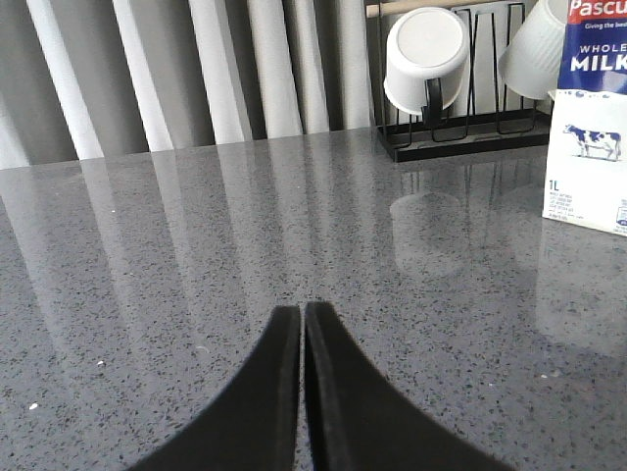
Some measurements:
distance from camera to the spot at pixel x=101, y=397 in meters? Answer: 0.271m
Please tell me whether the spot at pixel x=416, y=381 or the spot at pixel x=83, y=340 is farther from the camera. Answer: The spot at pixel x=83, y=340
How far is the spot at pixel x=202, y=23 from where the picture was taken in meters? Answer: 0.705m
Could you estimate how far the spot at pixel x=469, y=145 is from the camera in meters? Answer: 0.583m
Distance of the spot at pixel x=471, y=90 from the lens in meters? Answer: 0.666m
